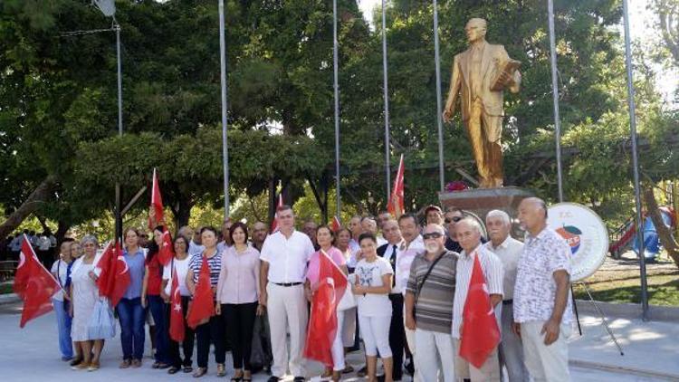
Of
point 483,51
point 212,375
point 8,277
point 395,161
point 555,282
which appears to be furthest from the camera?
point 8,277

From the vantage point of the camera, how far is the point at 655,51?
704 inches

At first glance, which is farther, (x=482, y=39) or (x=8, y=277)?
(x=8, y=277)

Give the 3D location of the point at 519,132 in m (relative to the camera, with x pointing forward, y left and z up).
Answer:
(19.38, -4.86, 1.58)

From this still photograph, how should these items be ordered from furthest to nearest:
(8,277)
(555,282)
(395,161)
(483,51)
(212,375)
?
(8,277)
(395,161)
(483,51)
(212,375)
(555,282)

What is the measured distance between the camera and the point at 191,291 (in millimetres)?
7875

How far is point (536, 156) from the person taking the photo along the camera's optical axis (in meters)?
15.7

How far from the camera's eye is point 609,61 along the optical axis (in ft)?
66.1

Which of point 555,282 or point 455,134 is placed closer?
point 555,282

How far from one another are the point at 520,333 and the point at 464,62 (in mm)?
6839

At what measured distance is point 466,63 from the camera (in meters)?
11.3

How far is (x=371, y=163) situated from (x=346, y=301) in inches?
407

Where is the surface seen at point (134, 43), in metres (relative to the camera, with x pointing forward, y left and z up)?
(21.39, 6.13, 4.39)

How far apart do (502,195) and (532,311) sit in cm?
581

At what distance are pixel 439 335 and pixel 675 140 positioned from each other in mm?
8300

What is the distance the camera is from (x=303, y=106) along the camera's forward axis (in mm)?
20938

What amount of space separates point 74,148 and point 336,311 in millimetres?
14538

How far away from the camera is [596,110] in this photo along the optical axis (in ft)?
62.1

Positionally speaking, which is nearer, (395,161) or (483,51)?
(483,51)

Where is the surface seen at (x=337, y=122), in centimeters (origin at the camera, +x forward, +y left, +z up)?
(1655, 5, 158)

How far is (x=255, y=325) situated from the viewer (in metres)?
8.16

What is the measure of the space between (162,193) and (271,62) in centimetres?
508

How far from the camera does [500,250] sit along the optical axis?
555cm
